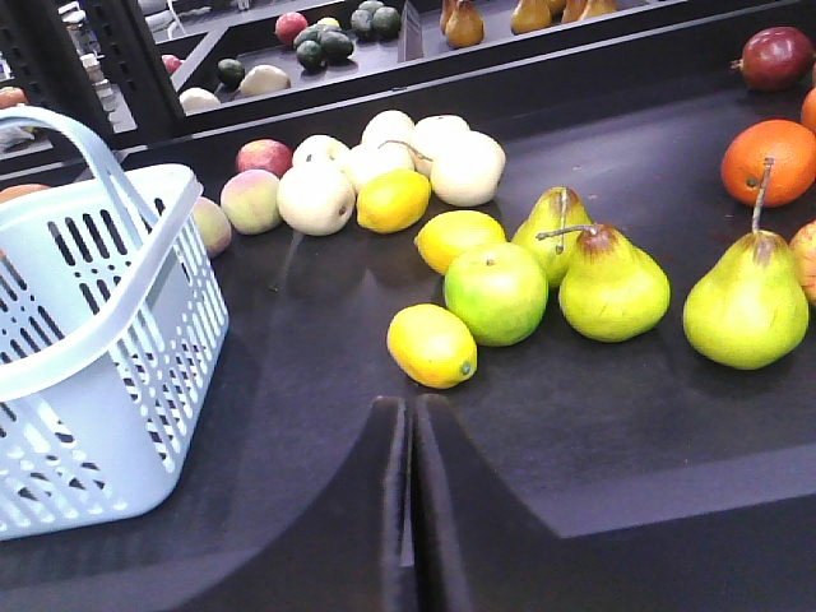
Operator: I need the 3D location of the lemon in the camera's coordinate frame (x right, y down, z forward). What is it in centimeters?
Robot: (1.7, 3.8, 44.9)
